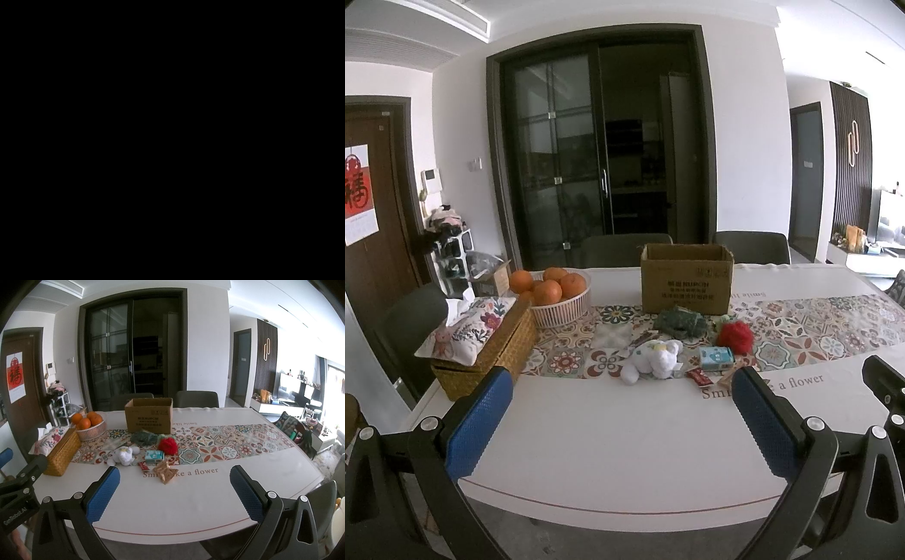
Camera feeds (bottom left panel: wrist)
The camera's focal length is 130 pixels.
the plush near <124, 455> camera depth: 0.46 metres.
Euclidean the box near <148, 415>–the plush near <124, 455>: 0.25 metres.
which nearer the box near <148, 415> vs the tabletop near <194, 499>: The tabletop.
